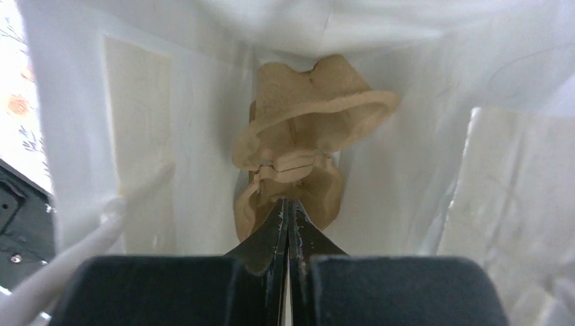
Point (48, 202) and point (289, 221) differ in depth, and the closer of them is point (289, 221).
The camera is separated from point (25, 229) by 335mm.
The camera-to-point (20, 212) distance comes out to 331mm.
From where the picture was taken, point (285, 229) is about 100mm away.
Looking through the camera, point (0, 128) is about 315mm away.
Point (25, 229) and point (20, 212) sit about 21mm from each other.
